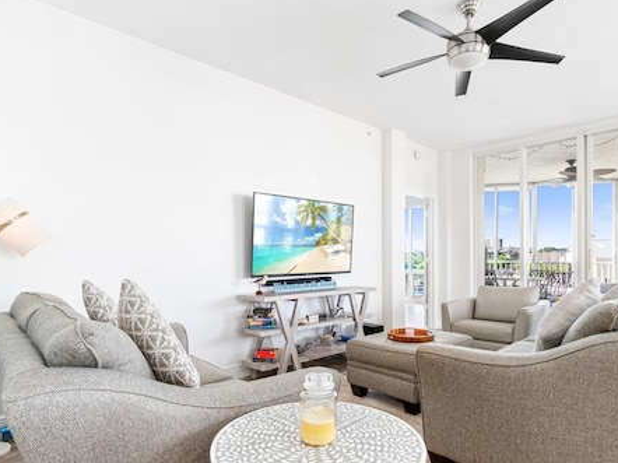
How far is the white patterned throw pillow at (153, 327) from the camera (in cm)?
148.0
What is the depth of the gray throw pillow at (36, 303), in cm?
188.8
